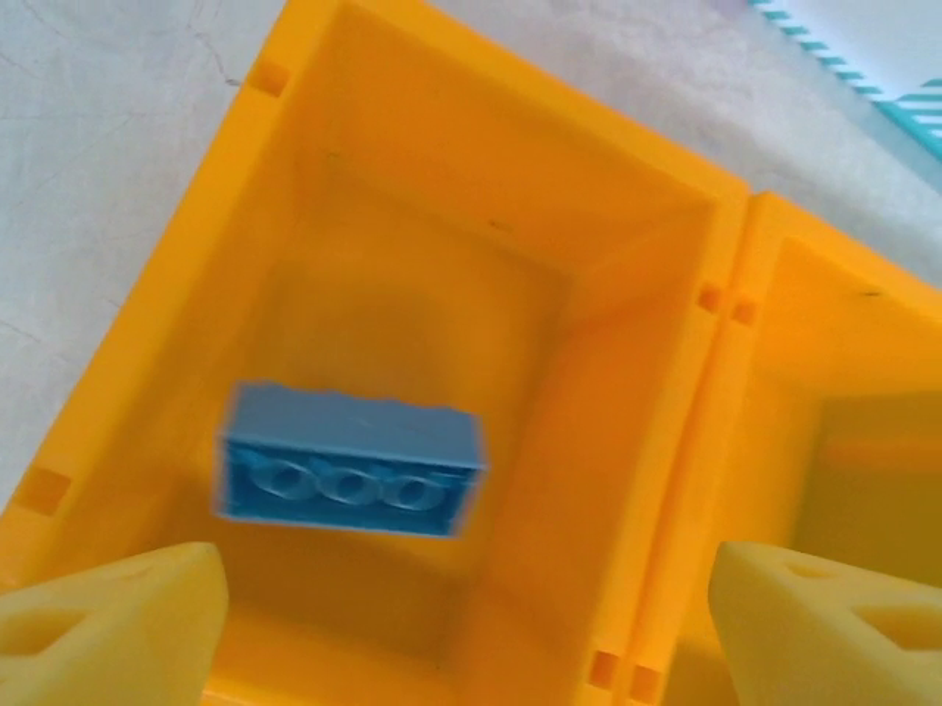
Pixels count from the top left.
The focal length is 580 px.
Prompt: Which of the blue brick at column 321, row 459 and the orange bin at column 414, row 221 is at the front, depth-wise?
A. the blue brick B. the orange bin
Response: A

